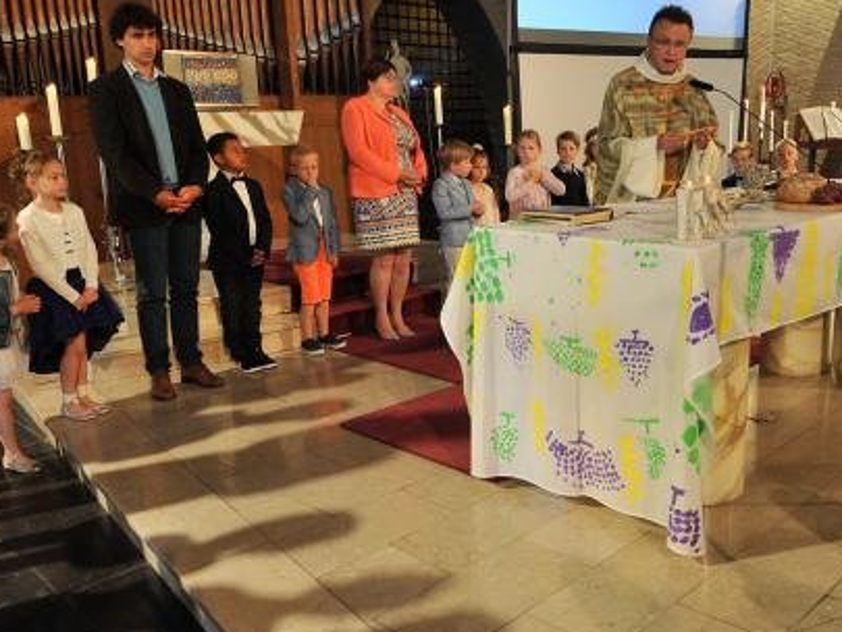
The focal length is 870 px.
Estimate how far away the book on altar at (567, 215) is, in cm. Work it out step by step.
Endpoints: (507, 218), (614, 217)
Actual size ~ 41.1 cm
Apparent size = sqrt((614 - 507)**2 + (218 - 217)**2) = 107 px
Depth = focal length * actual size / apparent size = 870 * 41.1 / 107 = 334.2 cm
